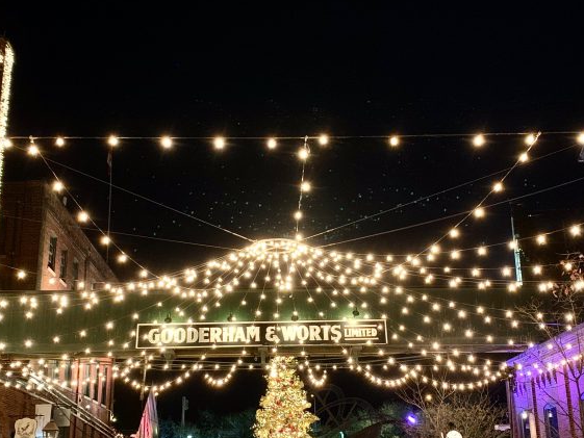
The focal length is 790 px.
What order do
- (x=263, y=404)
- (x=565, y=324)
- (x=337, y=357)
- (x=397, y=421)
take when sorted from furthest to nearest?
1. (x=397, y=421)
2. (x=263, y=404)
3. (x=337, y=357)
4. (x=565, y=324)

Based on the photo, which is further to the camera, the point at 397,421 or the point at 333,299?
the point at 397,421

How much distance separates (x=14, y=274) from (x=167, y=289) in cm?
907

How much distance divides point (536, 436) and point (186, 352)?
13487mm

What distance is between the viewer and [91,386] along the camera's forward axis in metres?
40.5

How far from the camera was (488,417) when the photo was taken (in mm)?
39826

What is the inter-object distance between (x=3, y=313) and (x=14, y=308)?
1.28 feet

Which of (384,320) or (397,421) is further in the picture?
(397,421)

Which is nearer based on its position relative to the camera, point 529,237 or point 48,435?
point 48,435

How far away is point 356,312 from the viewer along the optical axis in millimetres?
24849

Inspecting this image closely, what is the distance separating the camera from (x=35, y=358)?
2885 centimetres

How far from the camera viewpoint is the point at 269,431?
39496 mm

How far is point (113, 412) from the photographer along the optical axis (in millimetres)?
48984

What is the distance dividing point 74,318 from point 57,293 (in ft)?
3.56

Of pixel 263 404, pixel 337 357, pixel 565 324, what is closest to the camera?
pixel 565 324

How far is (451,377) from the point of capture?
151ft

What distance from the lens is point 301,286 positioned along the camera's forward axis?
25.0 meters

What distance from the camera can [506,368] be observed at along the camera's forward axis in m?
30.6

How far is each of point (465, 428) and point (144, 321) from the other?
16.5 metres

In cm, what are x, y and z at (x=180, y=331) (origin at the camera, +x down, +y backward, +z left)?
(353, -2442, 349)

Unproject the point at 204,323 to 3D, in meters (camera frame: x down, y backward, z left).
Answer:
(3.27, -24.47, 2.74)

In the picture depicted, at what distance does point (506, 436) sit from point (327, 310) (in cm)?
2297

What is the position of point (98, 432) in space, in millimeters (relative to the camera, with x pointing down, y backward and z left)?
(11528, -41769, 10455)
